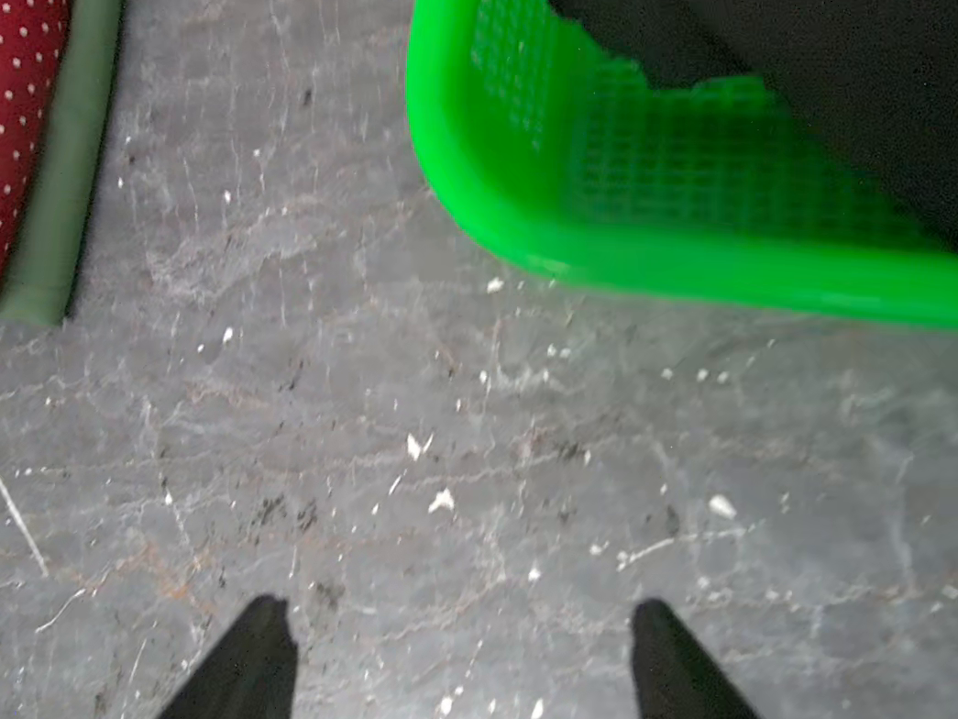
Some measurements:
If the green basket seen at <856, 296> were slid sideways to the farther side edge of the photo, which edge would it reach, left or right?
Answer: left
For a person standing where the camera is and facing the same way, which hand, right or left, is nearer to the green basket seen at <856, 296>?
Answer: right
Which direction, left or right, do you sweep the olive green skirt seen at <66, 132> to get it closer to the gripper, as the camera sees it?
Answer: right
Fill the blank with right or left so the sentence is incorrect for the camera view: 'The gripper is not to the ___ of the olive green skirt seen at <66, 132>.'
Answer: right
